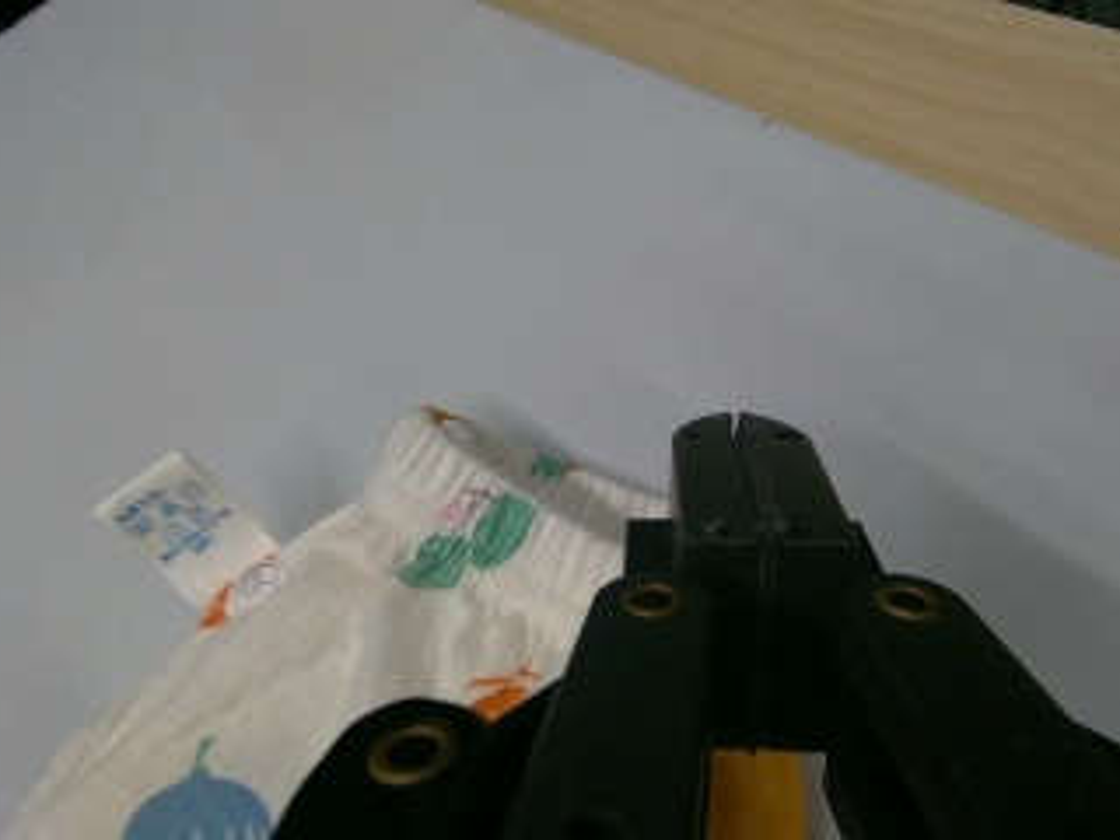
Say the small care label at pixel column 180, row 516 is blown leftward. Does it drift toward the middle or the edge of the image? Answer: the edge
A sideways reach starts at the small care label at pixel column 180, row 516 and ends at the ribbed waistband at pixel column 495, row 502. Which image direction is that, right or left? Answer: right
